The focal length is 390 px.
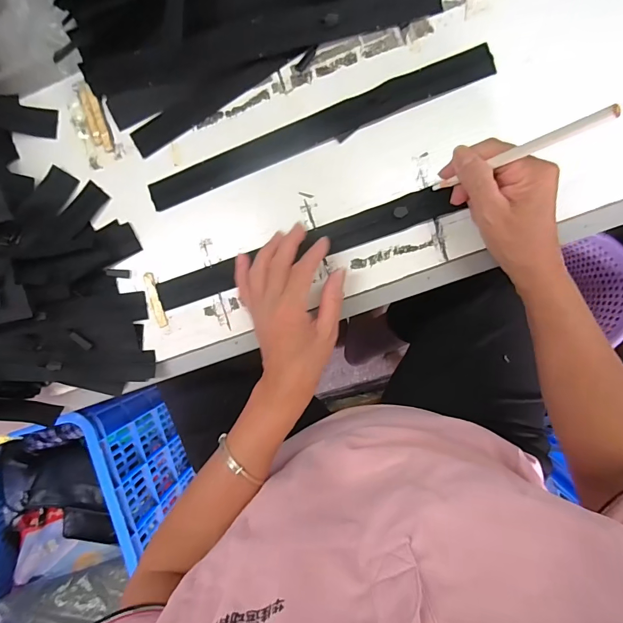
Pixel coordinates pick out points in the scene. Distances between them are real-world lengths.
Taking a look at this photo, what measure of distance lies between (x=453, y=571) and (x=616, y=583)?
73 mm

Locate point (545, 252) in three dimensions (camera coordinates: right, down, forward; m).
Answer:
(0.194, -0.048, 0.332)

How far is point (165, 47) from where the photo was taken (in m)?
0.36

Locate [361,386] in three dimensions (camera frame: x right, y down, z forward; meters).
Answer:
(0.093, 0.142, 0.732)

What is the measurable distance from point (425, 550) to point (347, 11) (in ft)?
1.47

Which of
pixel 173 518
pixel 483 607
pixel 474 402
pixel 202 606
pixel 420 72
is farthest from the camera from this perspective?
pixel 474 402

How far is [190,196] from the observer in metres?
0.40

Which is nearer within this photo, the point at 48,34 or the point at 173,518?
the point at 173,518

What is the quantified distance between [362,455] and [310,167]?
278mm

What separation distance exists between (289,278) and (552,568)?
0.853 feet

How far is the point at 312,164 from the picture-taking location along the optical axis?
39.1 centimetres

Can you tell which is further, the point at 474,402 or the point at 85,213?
the point at 474,402

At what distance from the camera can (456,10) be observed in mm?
379

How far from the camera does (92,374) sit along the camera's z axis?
39.5 centimetres

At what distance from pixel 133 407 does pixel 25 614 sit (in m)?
0.42

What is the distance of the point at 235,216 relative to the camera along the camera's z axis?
15.75 inches

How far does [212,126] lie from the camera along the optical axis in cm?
39.9

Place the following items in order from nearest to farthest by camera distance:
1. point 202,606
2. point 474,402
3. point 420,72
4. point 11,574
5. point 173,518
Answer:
point 202,606 → point 173,518 → point 420,72 → point 474,402 → point 11,574

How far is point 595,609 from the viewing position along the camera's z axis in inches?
7.21

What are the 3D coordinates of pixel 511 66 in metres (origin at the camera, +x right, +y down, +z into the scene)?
(0.186, -0.227, 0.376)

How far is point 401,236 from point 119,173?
302mm

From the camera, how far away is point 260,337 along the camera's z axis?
36.2 centimetres

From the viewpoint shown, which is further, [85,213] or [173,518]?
[85,213]
